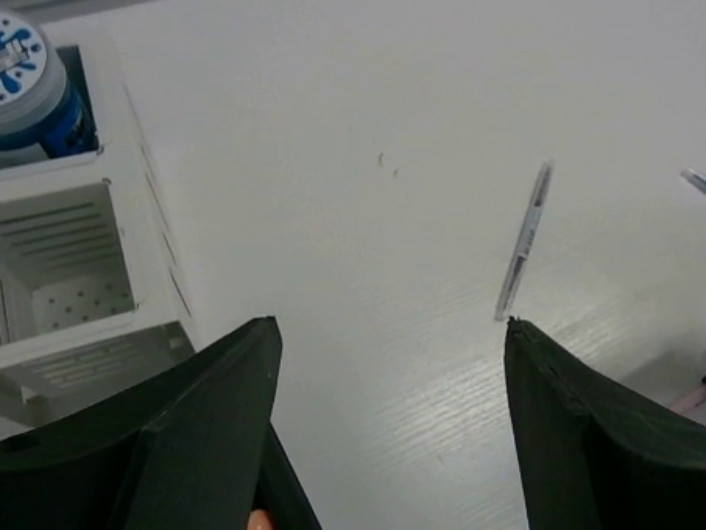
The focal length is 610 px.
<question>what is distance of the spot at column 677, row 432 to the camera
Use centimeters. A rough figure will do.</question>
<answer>8</answer>
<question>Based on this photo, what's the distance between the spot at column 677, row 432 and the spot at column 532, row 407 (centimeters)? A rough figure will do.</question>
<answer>4</answer>
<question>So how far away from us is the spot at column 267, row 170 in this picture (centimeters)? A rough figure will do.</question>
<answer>49</answer>
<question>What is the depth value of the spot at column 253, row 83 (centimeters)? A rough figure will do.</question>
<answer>52</answer>
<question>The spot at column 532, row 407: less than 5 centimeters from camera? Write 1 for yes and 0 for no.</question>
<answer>0</answer>
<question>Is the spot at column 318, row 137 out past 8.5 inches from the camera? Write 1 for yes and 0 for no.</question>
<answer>1</answer>
